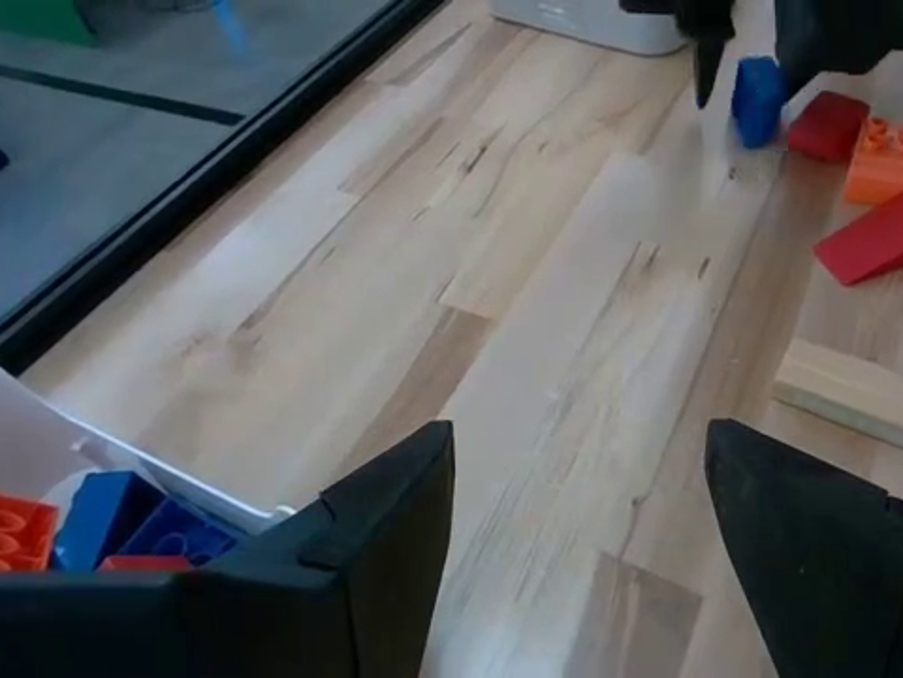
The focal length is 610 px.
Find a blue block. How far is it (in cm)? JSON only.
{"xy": [757, 100], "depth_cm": 35.0}
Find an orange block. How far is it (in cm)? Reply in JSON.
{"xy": [887, 161], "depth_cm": 31.5}
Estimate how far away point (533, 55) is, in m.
0.46
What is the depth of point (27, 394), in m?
0.23
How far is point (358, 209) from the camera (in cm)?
37.6
